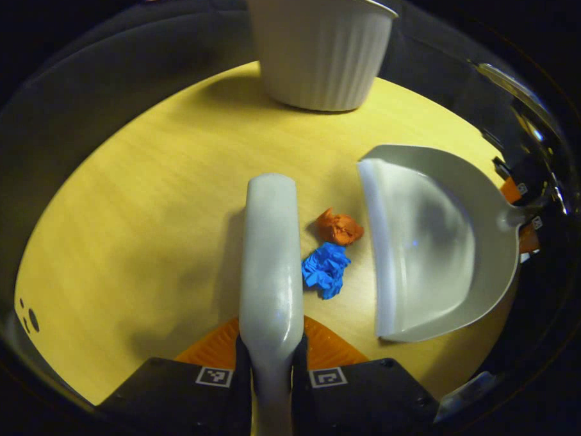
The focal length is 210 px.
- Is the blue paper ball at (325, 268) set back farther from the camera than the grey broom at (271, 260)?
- Yes
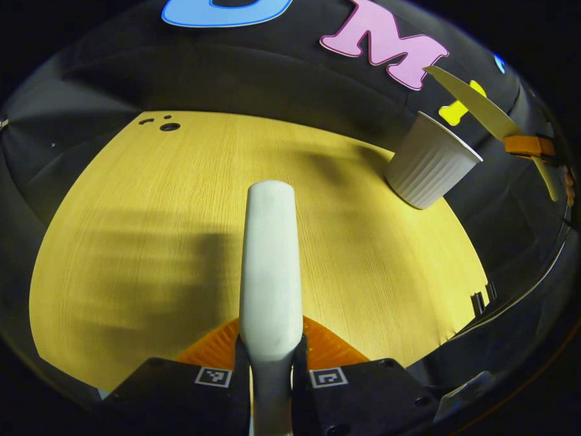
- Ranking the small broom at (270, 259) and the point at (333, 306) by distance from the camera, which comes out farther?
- The point at (333, 306)
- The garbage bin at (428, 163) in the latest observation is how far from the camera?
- Approx. 40.4 cm
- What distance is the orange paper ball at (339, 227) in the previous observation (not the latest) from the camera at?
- Approx. 16.0 cm
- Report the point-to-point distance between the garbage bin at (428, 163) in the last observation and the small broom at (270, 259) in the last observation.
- Approx. 49.0 cm
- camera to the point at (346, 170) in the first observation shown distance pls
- Approx. 20.0 cm
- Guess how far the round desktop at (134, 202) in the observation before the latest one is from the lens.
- Approx. 16.9 cm
